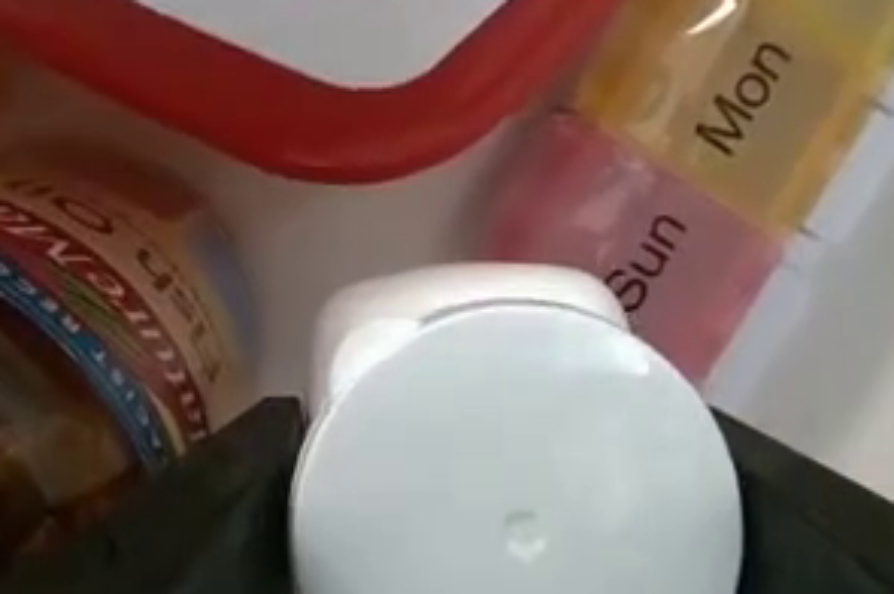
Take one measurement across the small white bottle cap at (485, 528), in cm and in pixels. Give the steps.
Actual size: about 3.8 cm
Endpoints: (295, 528), (740, 528)
Apparent size = 740 - 295 = 445 px
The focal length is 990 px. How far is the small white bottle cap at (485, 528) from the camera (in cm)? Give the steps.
Depth = focal length * actual size / apparent size = 990 * 3.8 / 445 = 8.5 cm
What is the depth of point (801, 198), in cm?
17.0
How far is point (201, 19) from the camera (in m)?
0.096
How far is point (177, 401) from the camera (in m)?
0.113
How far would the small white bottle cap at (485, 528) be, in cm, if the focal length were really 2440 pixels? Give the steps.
Depth = focal length * actual size / apparent size = 2440 * 3.8 / 445 = 20.8 cm
